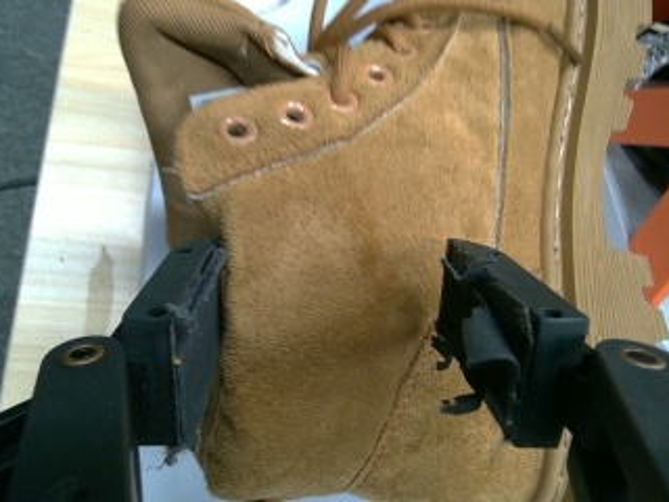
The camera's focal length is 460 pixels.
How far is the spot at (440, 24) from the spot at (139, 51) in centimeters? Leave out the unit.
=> 9.1
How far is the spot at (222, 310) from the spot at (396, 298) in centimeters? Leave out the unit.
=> 4.4
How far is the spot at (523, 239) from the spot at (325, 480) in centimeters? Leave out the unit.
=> 8.7
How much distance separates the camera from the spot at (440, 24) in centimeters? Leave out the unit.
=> 14.4
